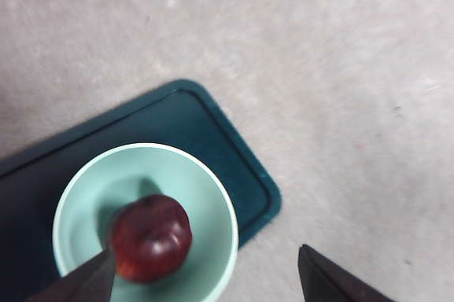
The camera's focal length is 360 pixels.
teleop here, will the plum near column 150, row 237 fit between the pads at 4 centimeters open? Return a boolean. False
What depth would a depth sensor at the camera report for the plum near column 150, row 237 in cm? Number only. 23.0
